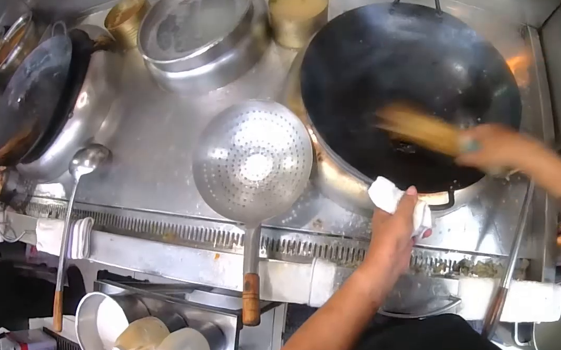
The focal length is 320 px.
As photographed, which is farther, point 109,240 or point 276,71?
point 276,71

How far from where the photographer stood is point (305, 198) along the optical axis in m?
0.752

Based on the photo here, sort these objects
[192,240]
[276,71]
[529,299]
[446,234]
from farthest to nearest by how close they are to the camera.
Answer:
1. [276,71]
2. [192,240]
3. [446,234]
4. [529,299]

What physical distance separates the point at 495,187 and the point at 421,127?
331 mm

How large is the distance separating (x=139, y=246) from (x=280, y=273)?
34.3cm

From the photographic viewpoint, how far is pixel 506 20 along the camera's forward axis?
2.440ft

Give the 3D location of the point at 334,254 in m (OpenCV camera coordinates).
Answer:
(0.121, 0.178, 0.703)

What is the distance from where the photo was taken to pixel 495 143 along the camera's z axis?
1.369 ft

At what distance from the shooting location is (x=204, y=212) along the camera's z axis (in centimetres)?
77.3

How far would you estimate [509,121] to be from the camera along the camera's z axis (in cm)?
52.3

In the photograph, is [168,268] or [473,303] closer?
[473,303]

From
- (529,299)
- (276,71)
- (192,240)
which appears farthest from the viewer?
(276,71)

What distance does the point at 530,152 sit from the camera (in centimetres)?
36.4

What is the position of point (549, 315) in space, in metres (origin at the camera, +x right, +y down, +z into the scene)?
(0.591, 0.300, 0.480)

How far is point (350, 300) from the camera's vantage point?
15.02 inches

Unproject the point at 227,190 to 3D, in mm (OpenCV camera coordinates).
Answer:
(-119, 32, 712)

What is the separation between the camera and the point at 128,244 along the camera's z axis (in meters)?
0.707

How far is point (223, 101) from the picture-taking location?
84.9 centimetres

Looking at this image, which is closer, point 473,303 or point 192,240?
point 473,303

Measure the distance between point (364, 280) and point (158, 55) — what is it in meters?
0.742

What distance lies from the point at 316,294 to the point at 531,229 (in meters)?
0.588

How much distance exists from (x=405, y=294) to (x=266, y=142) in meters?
0.446

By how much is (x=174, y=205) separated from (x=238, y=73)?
0.390 metres
